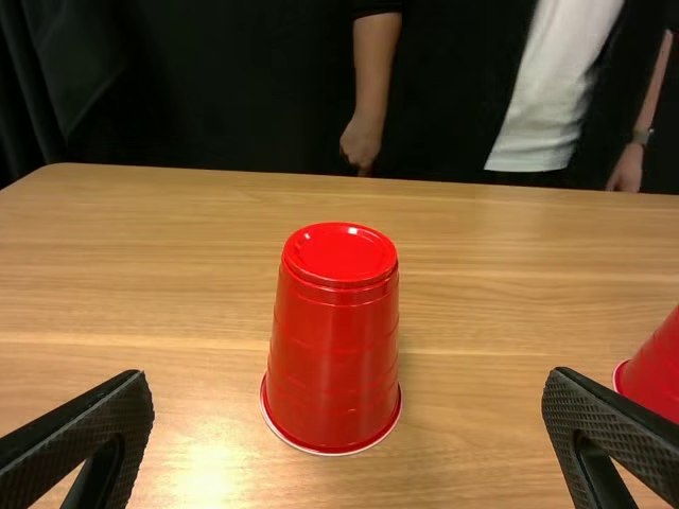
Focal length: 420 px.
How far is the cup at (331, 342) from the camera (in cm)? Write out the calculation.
Actual size ≈ 13.6 cm
Opposite edges: (331, 223), (331, 455)
Size in pixels = 455 - 223 = 232 px
Depth = focal length × actual size / size in pixels = 420 × 13.6 / 232 = 24.6 cm
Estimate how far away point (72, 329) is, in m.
0.316
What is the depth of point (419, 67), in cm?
62.5
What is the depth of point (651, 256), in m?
0.470
